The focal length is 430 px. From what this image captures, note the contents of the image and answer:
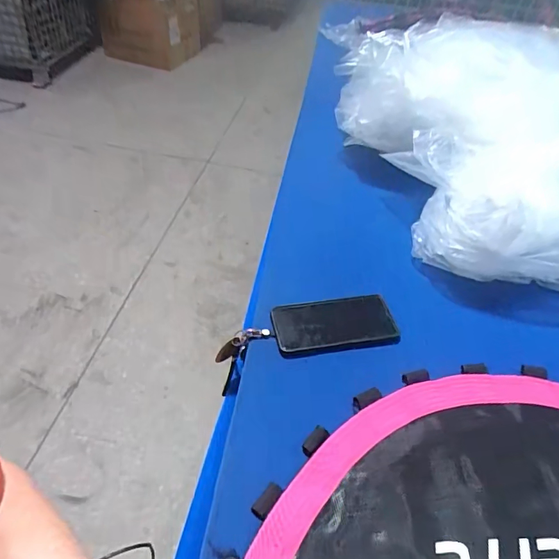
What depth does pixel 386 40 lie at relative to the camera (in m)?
0.780

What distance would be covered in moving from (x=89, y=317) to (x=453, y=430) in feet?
4.284

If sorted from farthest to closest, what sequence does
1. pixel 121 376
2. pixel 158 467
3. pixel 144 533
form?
1. pixel 121 376
2. pixel 158 467
3. pixel 144 533

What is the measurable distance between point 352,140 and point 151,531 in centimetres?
101.0

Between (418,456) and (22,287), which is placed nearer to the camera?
(418,456)

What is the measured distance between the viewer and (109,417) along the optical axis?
1.244 m

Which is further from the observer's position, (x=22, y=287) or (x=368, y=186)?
(x=22, y=287)

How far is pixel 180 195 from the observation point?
2.090 meters

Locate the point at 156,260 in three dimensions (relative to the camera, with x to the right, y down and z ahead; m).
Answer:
(-0.478, -0.073, 1.654)

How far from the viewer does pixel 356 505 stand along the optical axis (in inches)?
16.74

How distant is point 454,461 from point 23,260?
68.06 inches

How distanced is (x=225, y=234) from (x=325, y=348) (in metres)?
1.360

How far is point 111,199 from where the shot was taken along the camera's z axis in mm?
2075

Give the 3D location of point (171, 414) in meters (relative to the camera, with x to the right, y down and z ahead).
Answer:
(-0.319, 0.398, 1.261)

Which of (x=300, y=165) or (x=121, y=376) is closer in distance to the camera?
(x=300, y=165)

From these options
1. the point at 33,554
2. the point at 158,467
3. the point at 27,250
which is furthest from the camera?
the point at 27,250

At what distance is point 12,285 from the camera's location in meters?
1.628

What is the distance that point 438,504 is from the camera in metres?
0.435

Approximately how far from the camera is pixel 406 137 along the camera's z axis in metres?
0.765

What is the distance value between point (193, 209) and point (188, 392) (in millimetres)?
950

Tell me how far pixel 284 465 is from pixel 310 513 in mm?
53

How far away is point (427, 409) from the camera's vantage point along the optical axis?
0.502m

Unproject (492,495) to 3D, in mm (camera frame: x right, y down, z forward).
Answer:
(222, 225, 445)
